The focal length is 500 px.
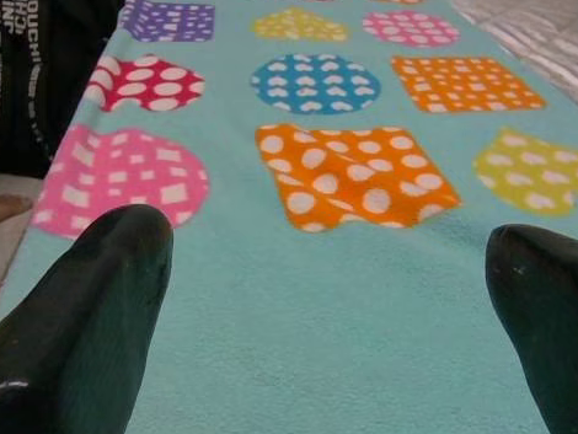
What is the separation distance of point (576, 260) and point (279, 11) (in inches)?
26.63

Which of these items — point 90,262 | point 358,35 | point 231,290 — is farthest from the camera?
point 358,35

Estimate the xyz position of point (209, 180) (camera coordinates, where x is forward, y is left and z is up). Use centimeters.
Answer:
(36.4, 5.9, 2.7)

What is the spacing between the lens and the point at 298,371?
9.49 inches

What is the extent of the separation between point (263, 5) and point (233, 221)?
0.48 meters

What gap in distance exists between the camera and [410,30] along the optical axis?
0.66m

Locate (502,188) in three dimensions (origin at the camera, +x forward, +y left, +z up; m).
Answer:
(0.374, -0.163, 0.022)

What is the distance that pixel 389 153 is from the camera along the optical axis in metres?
0.41

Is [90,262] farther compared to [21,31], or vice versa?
[21,31]

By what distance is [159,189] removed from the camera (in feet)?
1.15

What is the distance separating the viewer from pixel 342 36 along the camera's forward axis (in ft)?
2.05

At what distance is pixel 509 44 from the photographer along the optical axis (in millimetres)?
641

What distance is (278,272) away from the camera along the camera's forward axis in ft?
0.96

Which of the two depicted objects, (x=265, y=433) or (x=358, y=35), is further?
(x=358, y=35)

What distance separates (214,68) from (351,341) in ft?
1.20

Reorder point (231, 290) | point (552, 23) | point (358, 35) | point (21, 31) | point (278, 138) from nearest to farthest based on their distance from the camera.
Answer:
point (231, 290) → point (278, 138) → point (358, 35) → point (552, 23) → point (21, 31)

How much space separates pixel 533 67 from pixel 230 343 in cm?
53.0

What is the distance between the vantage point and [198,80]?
498 millimetres

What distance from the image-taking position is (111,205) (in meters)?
0.33

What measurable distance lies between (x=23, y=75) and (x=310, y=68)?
66.9 cm

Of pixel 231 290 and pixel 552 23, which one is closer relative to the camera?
pixel 231 290

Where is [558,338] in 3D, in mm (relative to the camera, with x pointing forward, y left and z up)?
(76, -42, -19)

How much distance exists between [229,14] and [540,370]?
663 mm
